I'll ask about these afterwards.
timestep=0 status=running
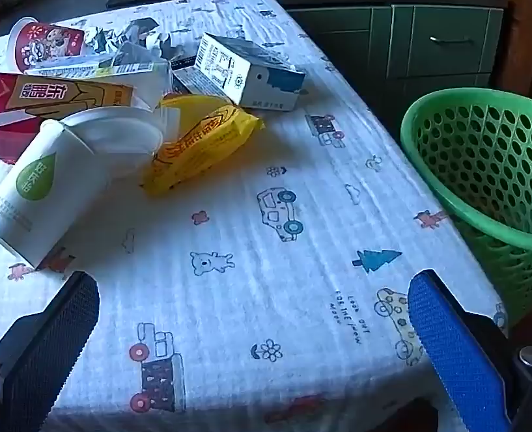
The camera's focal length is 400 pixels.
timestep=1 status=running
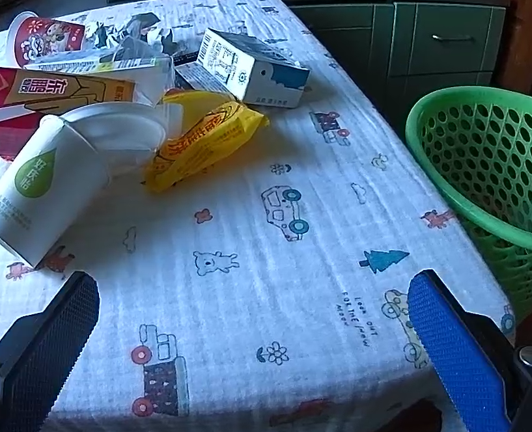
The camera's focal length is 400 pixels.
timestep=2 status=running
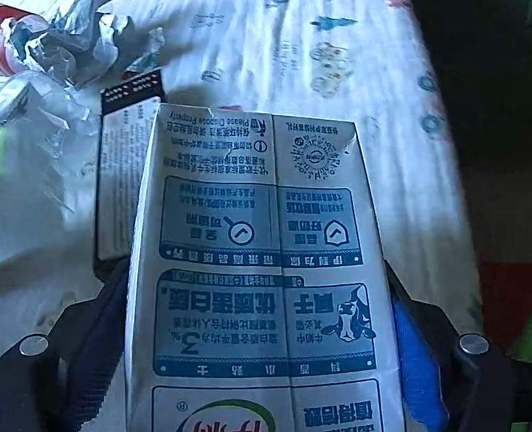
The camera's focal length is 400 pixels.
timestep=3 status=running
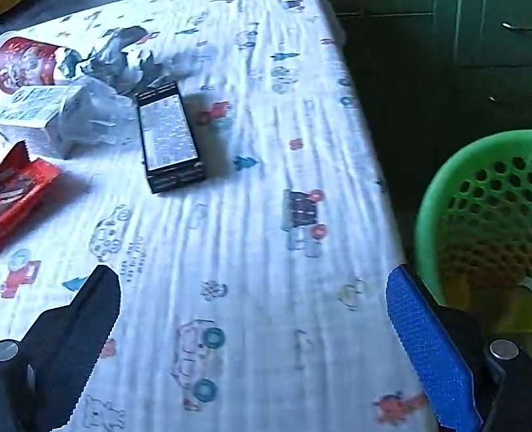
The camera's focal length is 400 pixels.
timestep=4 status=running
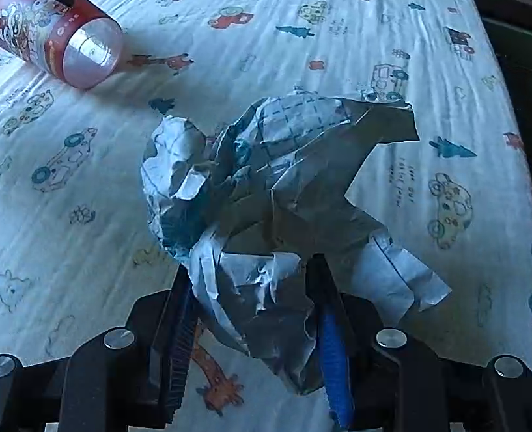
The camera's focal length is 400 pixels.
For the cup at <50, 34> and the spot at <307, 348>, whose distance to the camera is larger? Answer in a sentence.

The cup at <50, 34> is further.

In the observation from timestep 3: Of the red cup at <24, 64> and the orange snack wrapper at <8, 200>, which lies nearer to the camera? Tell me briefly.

The orange snack wrapper, I think.

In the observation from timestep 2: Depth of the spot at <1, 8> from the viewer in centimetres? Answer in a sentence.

It's roughly 25.8 cm from the lens.

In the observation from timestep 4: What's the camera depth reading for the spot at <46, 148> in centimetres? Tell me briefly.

Maybe 22.6 cm.

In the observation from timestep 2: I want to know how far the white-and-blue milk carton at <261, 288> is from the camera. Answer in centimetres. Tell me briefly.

About 9.7 cm.

